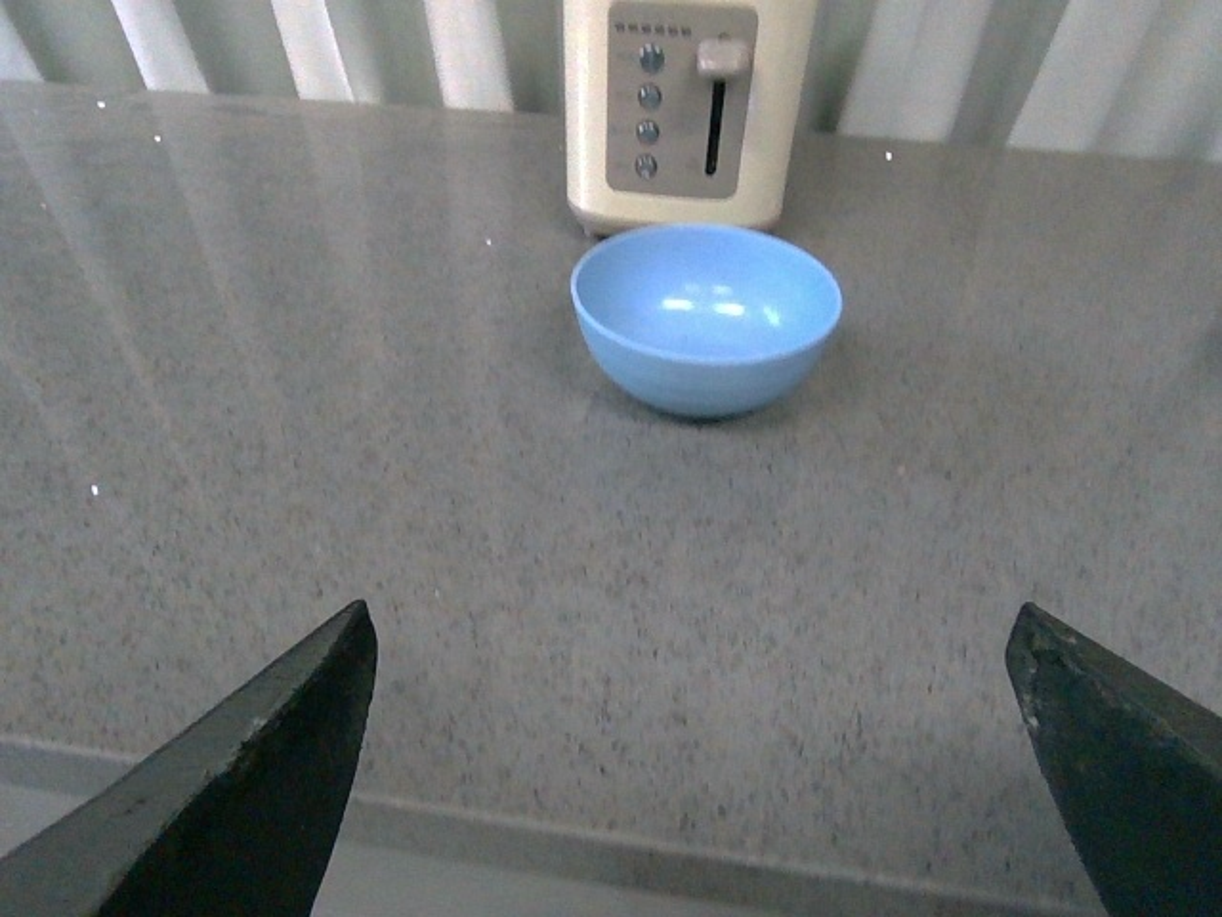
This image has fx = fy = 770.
Operator: Judging by the image, how wide do you think the blue bowl near (707, 319) is in m? Format: JSON
Robot: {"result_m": 0.124}
Operator: I'd like the distance from the camera to the blue bowl near (707, 319). In m, please. Format: JSON
Robot: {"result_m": 0.430}
